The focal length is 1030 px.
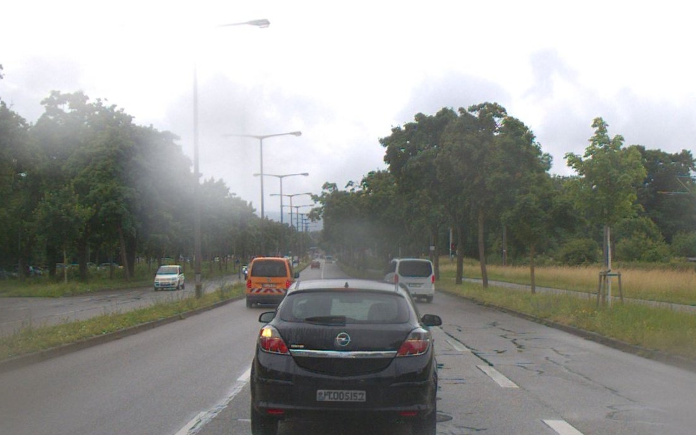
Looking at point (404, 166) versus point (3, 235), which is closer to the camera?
point (404, 166)

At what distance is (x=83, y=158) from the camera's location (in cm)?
7841

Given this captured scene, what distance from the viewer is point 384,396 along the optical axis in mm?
8243

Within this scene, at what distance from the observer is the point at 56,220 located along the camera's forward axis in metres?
68.3

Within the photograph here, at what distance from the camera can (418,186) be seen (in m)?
64.8

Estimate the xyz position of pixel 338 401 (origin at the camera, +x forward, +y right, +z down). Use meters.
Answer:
(8.30, -0.08, 1.42)

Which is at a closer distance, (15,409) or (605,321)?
(15,409)

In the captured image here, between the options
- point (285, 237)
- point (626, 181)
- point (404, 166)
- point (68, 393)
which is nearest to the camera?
point (68, 393)

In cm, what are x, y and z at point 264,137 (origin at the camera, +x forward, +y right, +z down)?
(7284, -584, -536)

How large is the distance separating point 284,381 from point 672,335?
13040mm

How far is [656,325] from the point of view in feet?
70.5

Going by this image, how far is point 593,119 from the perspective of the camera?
29230 millimetres

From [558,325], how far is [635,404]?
53.0 feet

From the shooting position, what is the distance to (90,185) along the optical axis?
7578cm

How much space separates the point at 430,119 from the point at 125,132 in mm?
26799

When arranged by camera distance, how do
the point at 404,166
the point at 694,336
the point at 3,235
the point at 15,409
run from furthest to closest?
the point at 3,235, the point at 404,166, the point at 694,336, the point at 15,409

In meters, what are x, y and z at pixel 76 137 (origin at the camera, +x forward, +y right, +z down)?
(80.95, -21.03, -5.92)

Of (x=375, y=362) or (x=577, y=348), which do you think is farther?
(x=577, y=348)

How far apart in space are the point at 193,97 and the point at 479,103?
58.5ft

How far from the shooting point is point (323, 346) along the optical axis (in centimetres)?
834

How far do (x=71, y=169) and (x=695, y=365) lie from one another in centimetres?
6581

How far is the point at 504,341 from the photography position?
72.3 ft

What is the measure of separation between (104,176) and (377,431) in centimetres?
7011
